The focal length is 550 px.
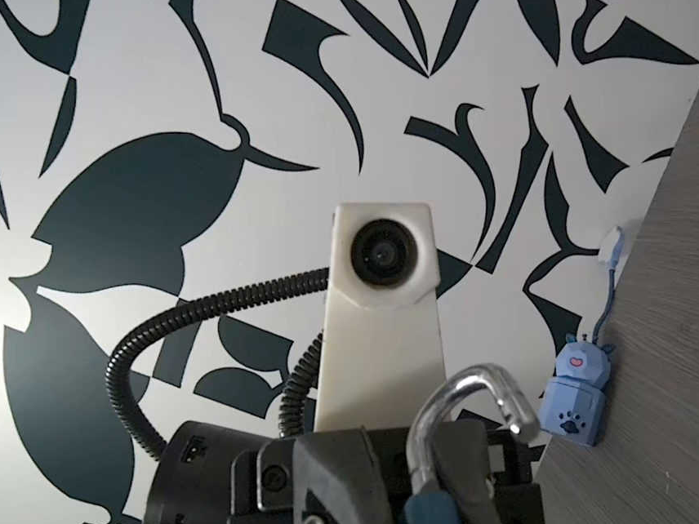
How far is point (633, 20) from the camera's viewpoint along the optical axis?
65.2 cm

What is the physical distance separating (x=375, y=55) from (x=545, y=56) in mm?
203

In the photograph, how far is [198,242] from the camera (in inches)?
26.56

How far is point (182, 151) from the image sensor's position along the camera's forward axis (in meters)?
0.67

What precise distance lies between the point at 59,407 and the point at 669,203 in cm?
72.0

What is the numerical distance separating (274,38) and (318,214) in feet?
0.59

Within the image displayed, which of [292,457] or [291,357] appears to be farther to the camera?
[291,357]

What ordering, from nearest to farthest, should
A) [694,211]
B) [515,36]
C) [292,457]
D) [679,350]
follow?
[292,457]
[679,350]
[694,211]
[515,36]

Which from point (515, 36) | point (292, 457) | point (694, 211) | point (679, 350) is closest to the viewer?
point (292, 457)

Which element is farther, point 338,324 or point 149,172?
point 149,172

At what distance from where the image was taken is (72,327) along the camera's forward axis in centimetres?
68.2

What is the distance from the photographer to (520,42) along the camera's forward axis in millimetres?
657

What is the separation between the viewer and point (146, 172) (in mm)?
670

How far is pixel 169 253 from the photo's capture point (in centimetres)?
67.6

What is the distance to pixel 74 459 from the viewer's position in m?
0.69

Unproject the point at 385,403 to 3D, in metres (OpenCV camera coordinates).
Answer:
(0.013, 0.045, 0.182)

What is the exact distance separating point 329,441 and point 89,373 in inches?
23.97

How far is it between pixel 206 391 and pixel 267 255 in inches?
6.64

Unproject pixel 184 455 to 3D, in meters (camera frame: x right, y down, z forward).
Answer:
(-0.068, 0.078, 0.244)

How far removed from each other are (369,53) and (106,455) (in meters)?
0.53

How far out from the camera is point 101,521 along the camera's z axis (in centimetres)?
70.0

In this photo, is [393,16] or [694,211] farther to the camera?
[393,16]

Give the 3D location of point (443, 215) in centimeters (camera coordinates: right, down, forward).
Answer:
(11.8, -5.1, 67.3)
